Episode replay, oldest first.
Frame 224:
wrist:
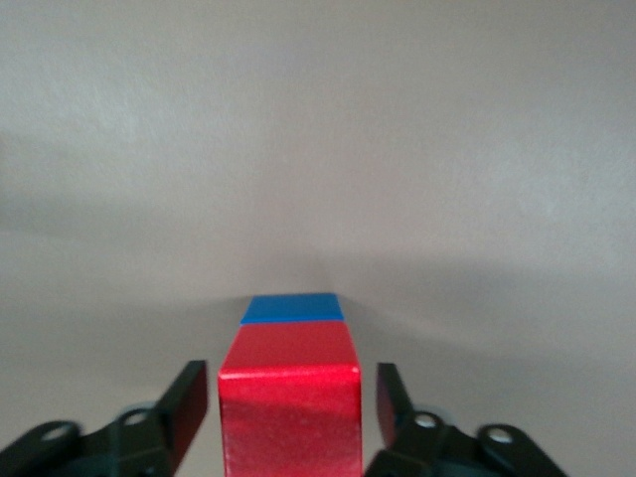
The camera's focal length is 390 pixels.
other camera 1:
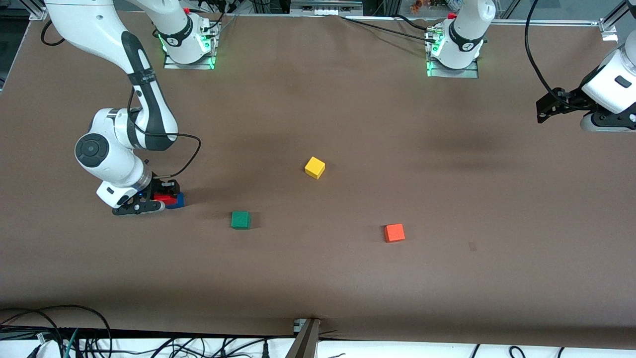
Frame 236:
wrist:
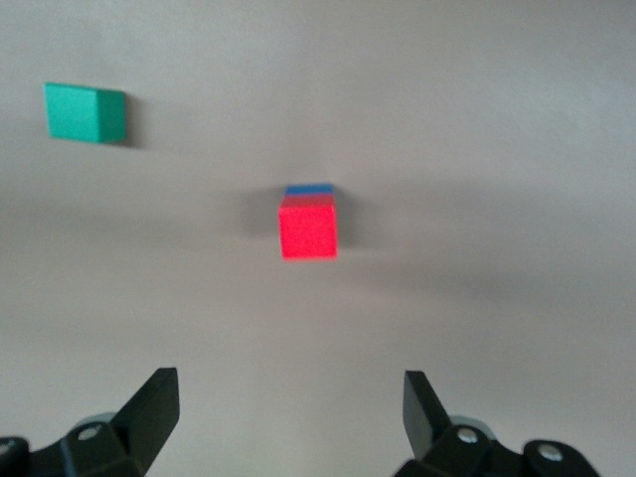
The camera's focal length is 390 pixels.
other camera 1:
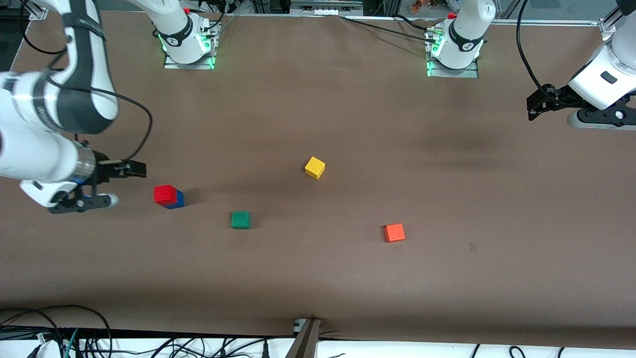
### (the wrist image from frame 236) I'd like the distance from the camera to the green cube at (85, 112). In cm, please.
34.7

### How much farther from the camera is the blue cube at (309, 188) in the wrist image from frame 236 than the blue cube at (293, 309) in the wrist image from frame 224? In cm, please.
21.9

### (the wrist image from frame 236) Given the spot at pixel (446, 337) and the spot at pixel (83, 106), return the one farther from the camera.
spot at pixel (446, 337)

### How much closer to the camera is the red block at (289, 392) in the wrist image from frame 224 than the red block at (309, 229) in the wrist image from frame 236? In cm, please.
20.7

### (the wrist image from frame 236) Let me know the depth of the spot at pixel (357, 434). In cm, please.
52.9

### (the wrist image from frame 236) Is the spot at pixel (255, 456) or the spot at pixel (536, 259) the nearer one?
spot at pixel (536, 259)

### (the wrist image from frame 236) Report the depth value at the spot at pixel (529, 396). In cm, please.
50.5

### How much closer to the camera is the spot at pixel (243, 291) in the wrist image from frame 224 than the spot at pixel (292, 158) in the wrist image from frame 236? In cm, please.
18.9

